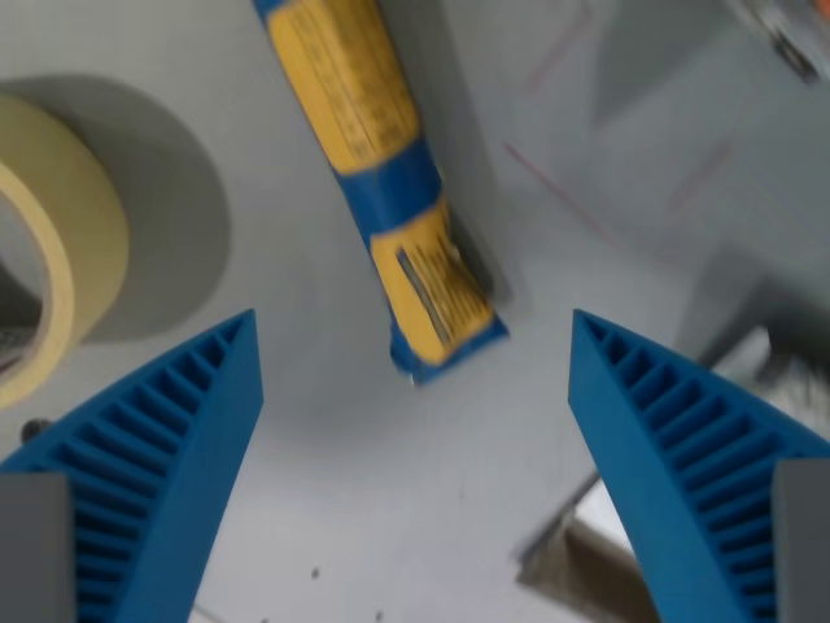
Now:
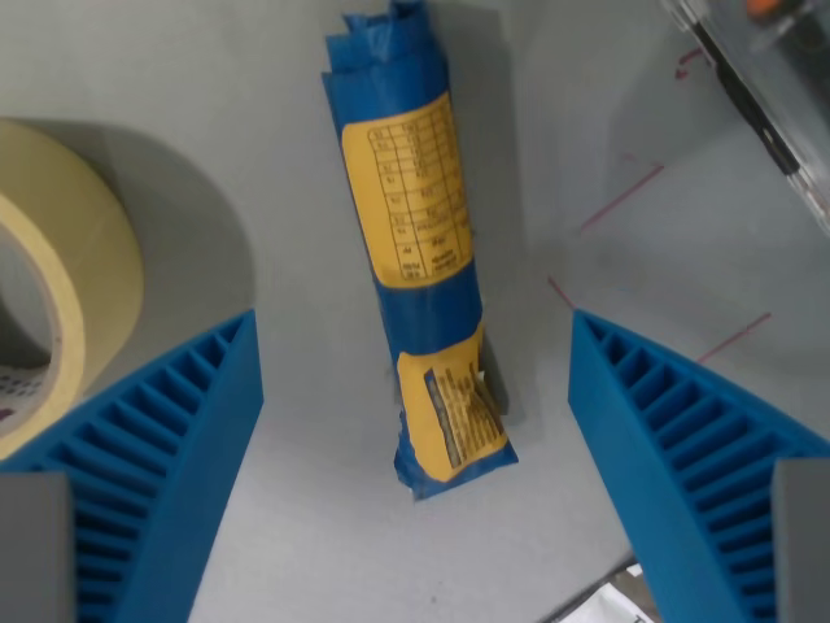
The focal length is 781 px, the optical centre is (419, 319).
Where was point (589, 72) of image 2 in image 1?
out of view
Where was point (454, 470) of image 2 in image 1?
[445, 348]
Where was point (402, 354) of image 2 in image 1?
[372, 237]
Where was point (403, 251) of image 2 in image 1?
[349, 131]
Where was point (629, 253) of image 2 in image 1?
[579, 106]
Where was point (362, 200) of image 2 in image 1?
[301, 91]
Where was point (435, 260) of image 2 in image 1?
[381, 136]
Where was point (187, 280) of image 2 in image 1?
[164, 214]
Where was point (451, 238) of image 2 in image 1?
[392, 111]
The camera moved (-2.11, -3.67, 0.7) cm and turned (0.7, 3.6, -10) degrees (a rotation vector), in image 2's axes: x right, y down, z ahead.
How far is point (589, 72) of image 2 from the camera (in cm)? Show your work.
Same point in image 1: out of view, so can't triangulate
Estimated depth ≈ 23.5 cm
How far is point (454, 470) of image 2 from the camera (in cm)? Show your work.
Same point in image 1: (445, 348)
Lens distortion: small
Without the rotation = (445, 348) rotated by (-0.7, -3.6, 10) degrees = (390, 357)
Disparity in y = 357 - 470 = -113 px
Pixels from centre = 357 - 319 = 38 px
Depth = (focal length × move down - pixels from centre × move ahead) / disparity = (781 × (-3.67) - 38 × 0.7) / (-113) = (-2866.27 - 26.6) / (-113) = -2892.87 / (-113) = 25.6 cm
